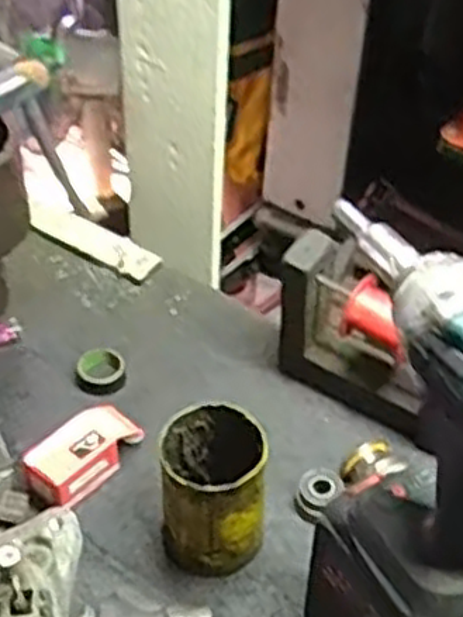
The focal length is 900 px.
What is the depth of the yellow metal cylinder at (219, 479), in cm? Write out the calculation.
Endpoints: (213, 402), (213, 576)
True size ≈ 12.6 cm
Size in the image = 576 − 402 = 174 px
Distance = focal length × true size / size in the image = 900 × 12.6 / 174 = 65.2 cm
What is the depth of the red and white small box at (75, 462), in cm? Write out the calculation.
Endpoints: (33, 492), (131, 420)
True size ≈ 9.6 cm
Size in the image = √((131 − 33)² + (492 − 420)²) = 122 px
Distance = focal length × true size / size in the image = 900 × 9.6 / 122 = 70.8 cm
